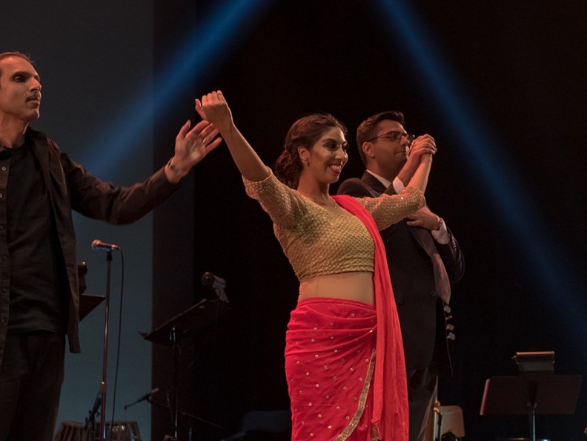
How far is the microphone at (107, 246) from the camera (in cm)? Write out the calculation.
Edge pixels: (91, 244), (120, 249)
True size parallel to the image plane ≈ 13.7 cm
Size in the image = √((120 − 91)² + (249 − 244)²) = 29 px
Focal length ≈ 930 px
Distance = focal length × true size ÷ size in the image = 930 × 13.7 ÷ 29 = 439.3 cm
